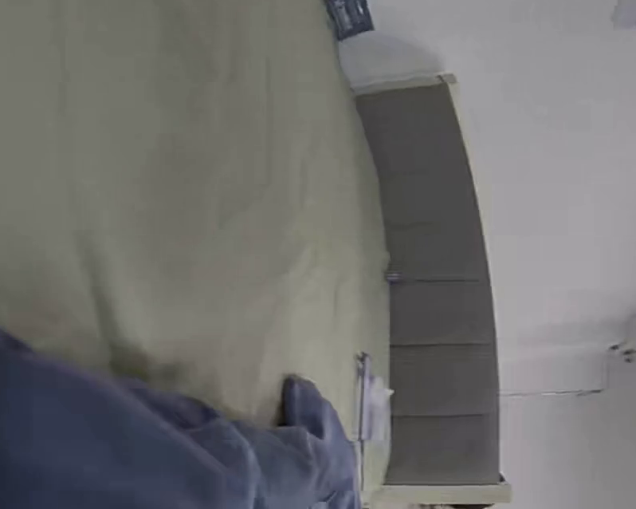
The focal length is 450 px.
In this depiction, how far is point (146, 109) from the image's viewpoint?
159 mm

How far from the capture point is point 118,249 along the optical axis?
0.429 ft

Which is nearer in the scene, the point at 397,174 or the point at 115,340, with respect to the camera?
the point at 115,340

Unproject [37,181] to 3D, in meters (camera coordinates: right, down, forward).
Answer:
(-0.069, -0.021, 0.098)

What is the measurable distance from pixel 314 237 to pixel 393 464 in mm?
732

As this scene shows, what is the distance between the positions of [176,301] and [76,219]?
61mm

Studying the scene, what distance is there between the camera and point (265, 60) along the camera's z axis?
1.160 ft

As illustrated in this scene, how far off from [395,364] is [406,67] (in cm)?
90.7

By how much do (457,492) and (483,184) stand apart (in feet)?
4.70

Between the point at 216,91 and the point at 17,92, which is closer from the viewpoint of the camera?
the point at 17,92

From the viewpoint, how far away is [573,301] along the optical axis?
2.65 metres

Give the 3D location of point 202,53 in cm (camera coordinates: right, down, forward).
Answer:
(-5.4, -10.8, 22.3)

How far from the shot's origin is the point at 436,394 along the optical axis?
1018mm

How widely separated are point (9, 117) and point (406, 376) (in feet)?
3.42

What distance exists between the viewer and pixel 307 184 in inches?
17.84

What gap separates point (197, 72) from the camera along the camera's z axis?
0.21 metres

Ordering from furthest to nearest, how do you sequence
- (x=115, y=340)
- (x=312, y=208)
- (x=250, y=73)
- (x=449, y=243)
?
(x=449, y=243) > (x=312, y=208) > (x=250, y=73) > (x=115, y=340)

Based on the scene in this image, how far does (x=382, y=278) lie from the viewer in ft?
3.50

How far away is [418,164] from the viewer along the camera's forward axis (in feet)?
4.06

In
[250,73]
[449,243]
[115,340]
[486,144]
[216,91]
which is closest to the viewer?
[115,340]

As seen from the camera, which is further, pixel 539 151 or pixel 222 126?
pixel 539 151

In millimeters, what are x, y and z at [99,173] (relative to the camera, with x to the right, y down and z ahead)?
(-65, -27, 126)
